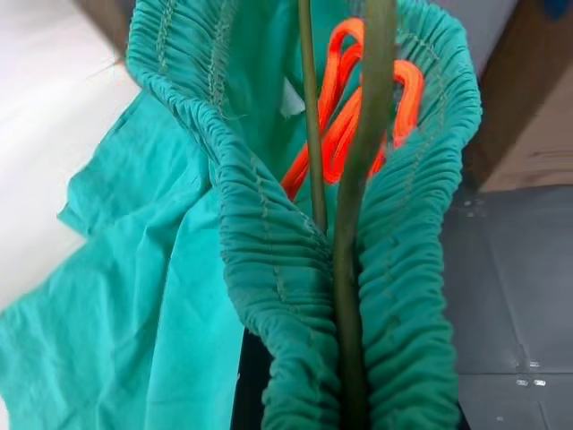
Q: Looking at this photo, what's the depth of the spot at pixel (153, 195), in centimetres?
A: 28.5 cm
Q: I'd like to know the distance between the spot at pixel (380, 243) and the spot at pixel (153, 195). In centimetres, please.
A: 24.8 cm
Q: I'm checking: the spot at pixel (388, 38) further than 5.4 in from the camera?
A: No
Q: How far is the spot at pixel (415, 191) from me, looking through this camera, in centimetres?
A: 7.8 cm
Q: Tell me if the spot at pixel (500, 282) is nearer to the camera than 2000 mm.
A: Yes
